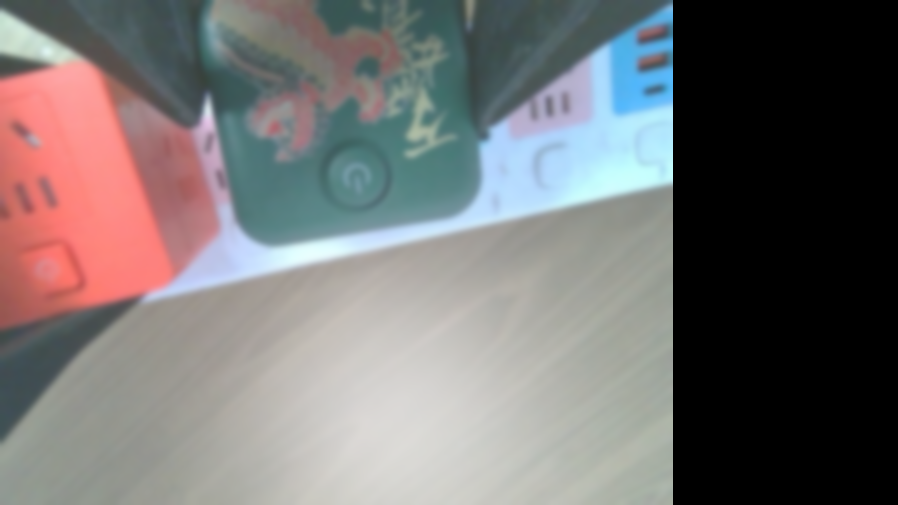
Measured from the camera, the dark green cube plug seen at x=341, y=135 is 3.4 inches away.
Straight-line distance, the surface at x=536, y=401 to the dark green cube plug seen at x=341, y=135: 8.3 inches.
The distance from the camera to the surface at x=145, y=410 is 8.6 inches.
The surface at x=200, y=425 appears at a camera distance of 8.8 inches.
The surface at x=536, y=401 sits 9.1 inches from the camera.
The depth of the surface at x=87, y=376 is 8.4 inches.
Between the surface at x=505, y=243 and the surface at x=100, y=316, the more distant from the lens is the surface at x=505, y=243.
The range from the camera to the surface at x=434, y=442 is 9.2 inches.
